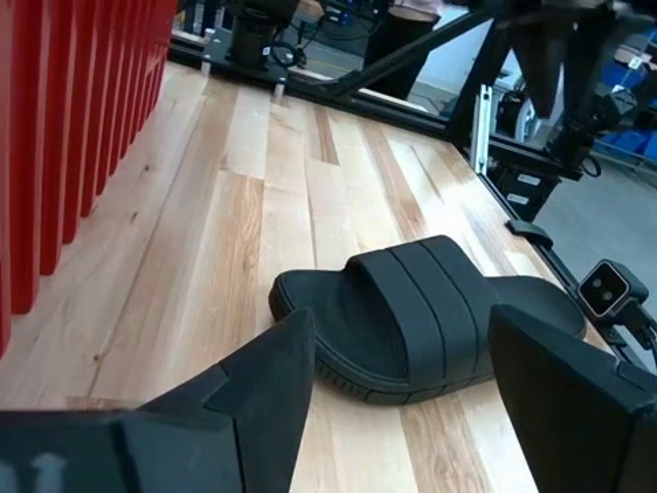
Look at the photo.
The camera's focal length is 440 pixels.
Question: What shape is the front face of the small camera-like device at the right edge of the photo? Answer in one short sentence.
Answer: It is square with rounded corners.

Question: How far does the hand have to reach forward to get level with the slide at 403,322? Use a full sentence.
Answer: Measured along the approach axis, the fingertips are short of the slide at 403,322 by 13.7 centimetres.

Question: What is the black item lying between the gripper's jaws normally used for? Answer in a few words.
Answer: Wearing on a foot

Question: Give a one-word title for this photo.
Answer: Footwear

